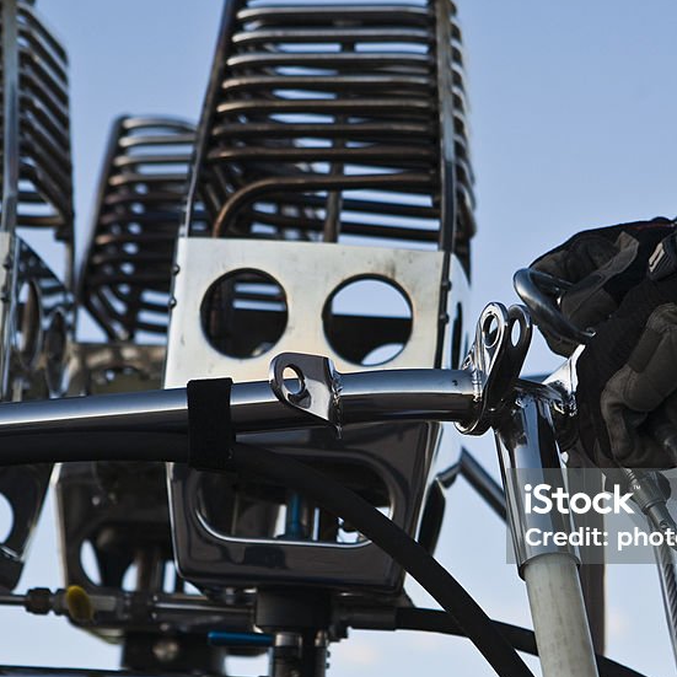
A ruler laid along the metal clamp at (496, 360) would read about 0.08 m.
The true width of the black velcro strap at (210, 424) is 0.03 m.
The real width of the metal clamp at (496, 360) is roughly 0.03 m.
